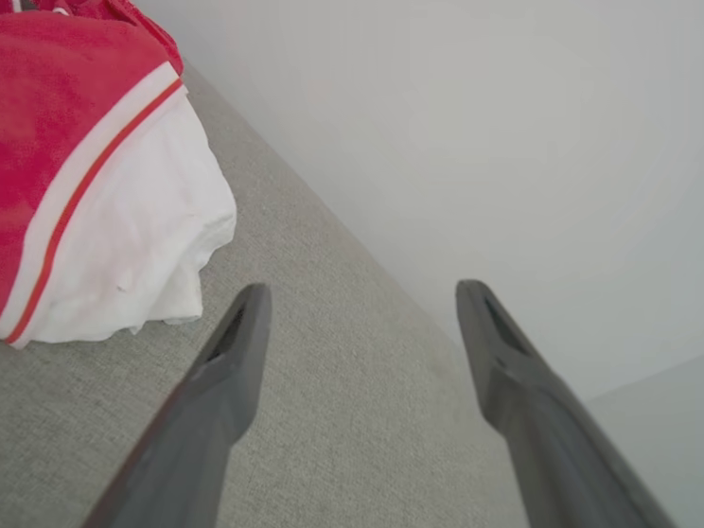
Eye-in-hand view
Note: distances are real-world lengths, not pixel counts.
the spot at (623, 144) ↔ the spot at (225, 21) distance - 0.498 meters
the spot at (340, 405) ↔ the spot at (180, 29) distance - 0.464 meters
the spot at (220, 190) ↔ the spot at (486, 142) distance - 0.413 meters
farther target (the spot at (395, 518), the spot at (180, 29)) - the spot at (180, 29)
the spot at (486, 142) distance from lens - 0.568 meters
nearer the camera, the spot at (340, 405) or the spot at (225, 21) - the spot at (340, 405)
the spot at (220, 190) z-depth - 0.250 meters
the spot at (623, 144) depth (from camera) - 0.554 meters
